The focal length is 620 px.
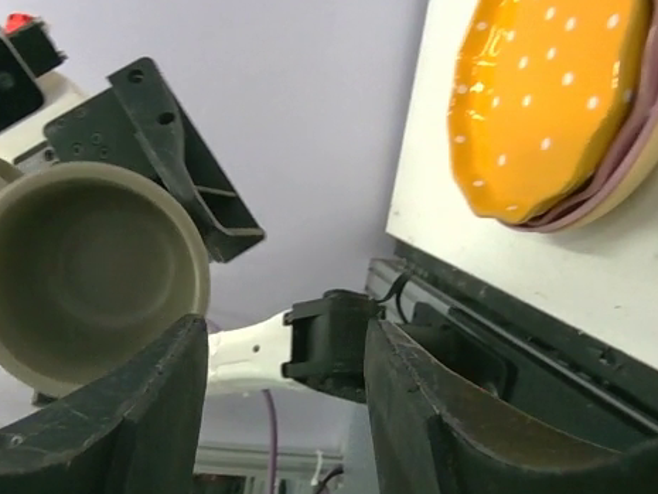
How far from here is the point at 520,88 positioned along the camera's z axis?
0.427 m

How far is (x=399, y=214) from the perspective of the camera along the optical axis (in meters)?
0.779

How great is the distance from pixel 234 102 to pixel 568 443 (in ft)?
2.430

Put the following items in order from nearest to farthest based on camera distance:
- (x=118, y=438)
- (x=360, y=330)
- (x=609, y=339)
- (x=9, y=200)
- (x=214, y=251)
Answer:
(x=118, y=438) < (x=9, y=200) < (x=214, y=251) < (x=609, y=339) < (x=360, y=330)

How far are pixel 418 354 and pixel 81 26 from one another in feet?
2.405

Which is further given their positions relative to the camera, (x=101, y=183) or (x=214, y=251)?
(x=214, y=251)

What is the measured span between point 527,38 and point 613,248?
0.153 meters

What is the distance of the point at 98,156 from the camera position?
27.4 centimetres

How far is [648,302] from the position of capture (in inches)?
13.93

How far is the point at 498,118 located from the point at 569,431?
220 millimetres

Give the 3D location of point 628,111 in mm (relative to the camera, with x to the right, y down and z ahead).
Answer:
(156, -71, 327)

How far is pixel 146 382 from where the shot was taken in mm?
96

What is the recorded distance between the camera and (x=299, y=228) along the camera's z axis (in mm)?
817

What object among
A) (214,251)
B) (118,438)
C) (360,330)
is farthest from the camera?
(360,330)

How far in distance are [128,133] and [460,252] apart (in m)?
0.393

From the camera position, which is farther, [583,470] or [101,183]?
[101,183]

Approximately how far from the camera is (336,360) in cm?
49.9

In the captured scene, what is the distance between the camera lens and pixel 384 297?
29.84 inches

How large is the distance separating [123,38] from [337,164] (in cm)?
30.7

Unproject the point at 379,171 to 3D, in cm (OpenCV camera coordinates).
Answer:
(6.7, -10.0, 82.8)

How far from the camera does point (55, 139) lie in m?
0.274

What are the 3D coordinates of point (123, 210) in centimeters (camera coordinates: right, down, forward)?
(-6.3, -1.1, 18.6)

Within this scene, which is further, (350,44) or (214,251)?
(350,44)
